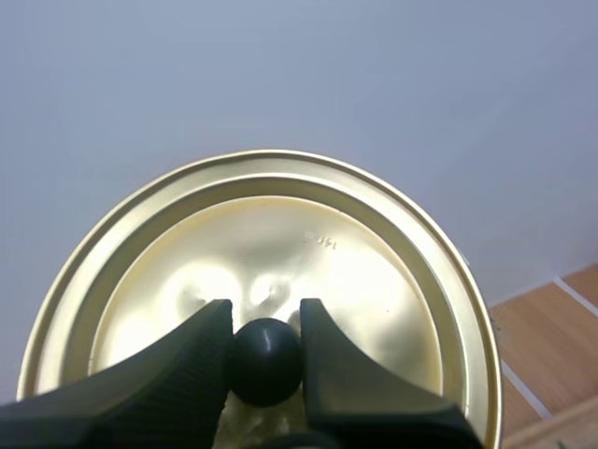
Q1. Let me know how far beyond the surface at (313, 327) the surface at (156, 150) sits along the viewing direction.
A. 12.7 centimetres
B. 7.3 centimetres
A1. A

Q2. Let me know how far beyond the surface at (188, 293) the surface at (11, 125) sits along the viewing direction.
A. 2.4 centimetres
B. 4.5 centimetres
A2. B

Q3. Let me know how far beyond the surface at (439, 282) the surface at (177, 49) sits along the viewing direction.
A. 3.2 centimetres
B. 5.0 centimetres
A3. B

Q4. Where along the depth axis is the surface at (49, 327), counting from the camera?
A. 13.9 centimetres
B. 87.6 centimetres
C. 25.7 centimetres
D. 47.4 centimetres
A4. A

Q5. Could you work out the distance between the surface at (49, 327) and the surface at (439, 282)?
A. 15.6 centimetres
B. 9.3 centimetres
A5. A

